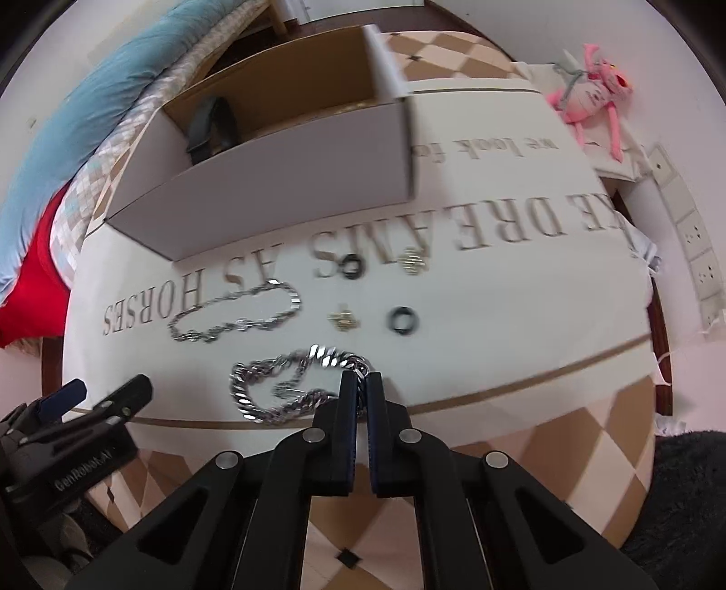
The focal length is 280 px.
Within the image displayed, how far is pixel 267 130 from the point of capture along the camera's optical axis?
192 millimetres

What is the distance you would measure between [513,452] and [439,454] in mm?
80

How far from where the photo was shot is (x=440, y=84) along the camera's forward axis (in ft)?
0.587

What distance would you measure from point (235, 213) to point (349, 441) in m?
0.131

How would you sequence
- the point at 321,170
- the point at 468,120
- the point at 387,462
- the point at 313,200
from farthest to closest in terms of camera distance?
the point at 468,120
the point at 313,200
the point at 321,170
the point at 387,462

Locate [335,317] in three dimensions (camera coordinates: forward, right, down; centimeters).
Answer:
(14.3, -1.3, 0.4)

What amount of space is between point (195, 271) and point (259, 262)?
5.5 cm

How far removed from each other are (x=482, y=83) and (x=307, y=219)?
0.681ft

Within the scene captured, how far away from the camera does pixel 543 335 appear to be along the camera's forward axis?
121 millimetres

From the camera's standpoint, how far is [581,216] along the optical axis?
131 millimetres

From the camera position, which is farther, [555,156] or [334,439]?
[555,156]

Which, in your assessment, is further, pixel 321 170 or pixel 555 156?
pixel 555 156

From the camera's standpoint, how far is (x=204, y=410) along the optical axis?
143 millimetres

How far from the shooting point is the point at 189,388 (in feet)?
0.488

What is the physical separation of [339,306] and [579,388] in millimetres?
138

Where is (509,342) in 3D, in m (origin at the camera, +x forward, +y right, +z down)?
(0.124, 0.074, 0.017)

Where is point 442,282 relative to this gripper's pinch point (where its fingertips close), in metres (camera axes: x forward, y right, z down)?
(0.009, 0.040, -0.050)

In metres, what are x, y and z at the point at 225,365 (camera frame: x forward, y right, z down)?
(0.148, -0.079, 0.033)

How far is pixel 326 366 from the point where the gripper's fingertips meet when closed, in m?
0.021

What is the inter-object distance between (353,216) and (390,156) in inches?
1.90

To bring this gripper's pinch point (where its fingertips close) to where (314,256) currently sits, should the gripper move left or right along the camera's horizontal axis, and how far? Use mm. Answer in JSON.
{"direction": "left", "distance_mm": 27}

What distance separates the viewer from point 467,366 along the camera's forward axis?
0.412 ft

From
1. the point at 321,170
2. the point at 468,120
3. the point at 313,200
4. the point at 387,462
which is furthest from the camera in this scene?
the point at 468,120

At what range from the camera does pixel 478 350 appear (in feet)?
0.415

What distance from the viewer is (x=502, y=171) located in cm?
14.8

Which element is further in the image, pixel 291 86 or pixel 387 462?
pixel 291 86

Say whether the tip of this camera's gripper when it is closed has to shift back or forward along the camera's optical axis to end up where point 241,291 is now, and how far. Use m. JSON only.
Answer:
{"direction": "forward", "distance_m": 0.028}
